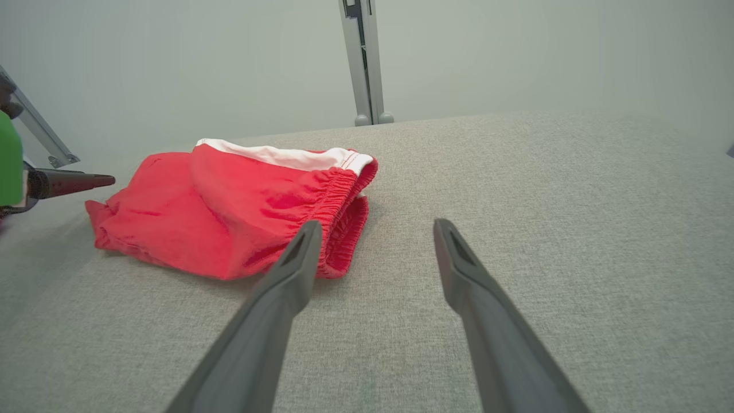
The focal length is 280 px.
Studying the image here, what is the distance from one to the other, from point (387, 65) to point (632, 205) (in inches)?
23.71

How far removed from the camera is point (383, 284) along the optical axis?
7.95 inches

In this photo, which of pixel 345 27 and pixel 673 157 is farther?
pixel 345 27

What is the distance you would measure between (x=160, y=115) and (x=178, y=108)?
2.64 inches

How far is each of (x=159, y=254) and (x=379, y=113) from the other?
66.1cm

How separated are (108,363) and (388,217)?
0.760 ft

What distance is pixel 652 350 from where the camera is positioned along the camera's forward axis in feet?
0.496

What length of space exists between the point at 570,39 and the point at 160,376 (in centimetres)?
89.6

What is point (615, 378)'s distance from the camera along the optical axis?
0.145m

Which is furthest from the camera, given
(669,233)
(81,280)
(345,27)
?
(345,27)

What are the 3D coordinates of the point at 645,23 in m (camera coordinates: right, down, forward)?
(0.623, -0.407, 0.589)

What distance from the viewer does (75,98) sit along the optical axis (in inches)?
31.02

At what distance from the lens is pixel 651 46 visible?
0.617 metres

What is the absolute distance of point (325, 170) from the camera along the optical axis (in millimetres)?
222

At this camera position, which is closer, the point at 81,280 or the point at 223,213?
the point at 223,213

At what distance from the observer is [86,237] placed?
0.289 metres

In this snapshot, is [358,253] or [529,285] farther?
[358,253]

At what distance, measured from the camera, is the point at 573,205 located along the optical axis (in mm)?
239

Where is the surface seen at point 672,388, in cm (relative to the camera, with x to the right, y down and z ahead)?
(16.2, 9.7, 13.7)

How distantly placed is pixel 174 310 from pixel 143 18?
79.9cm

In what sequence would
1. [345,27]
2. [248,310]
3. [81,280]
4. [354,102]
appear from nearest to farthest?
1. [248,310]
2. [81,280]
3. [345,27]
4. [354,102]

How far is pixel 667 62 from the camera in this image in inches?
24.92

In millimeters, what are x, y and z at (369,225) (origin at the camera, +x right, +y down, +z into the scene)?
(2, 18, 248)
